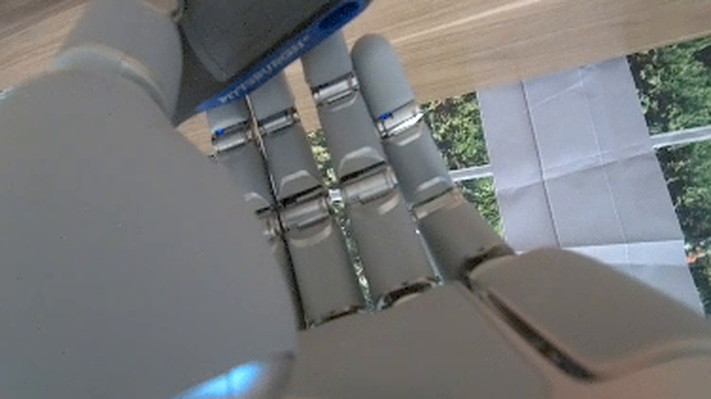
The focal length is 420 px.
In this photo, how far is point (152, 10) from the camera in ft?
0.291

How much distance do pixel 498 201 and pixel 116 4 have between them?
1.512 feet

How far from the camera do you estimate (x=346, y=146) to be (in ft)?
0.417

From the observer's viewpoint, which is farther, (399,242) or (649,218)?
(649,218)

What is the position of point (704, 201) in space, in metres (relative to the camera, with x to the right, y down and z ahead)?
(0.324, 0.003, 0.473)

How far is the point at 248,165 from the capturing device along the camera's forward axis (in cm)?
13.3

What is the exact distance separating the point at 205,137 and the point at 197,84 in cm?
39.3

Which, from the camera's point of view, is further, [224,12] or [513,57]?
[513,57]

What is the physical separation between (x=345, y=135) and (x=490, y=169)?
404 millimetres

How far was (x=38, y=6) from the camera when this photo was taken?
0.725 ft

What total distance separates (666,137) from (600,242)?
0.386 feet

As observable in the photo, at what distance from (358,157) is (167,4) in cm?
6.3

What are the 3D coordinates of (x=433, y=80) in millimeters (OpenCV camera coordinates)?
(75, -112, 457)

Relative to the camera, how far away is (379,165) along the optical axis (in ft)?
0.410

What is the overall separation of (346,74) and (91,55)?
0.245 ft

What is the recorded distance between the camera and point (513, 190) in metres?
0.497

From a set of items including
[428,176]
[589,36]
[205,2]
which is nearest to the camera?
[205,2]

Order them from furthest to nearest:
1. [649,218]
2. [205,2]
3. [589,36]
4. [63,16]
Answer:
[649,218] > [589,36] > [63,16] > [205,2]

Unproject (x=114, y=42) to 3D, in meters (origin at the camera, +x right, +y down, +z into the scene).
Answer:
(-0.048, -0.029, 0.077)

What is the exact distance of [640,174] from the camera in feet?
1.589

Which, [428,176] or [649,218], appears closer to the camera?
[428,176]

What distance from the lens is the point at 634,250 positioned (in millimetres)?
471

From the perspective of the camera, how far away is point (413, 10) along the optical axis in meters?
0.320
